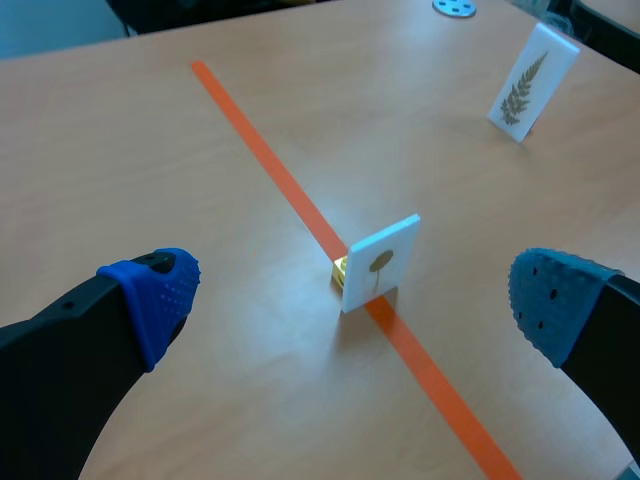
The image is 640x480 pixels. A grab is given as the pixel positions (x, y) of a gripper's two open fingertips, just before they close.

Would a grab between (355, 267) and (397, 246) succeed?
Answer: No

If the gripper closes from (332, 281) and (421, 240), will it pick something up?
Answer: Yes

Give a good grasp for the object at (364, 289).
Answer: [[357, 235], [404, 282]]

